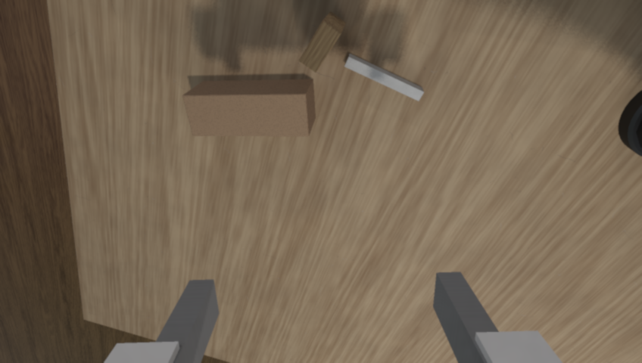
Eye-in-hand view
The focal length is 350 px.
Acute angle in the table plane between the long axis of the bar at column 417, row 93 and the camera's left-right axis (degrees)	23
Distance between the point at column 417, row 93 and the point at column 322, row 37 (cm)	12.5
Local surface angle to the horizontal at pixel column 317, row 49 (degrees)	0
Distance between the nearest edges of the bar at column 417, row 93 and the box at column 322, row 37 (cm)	2.1
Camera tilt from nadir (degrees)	32
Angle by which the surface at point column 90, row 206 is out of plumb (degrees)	90
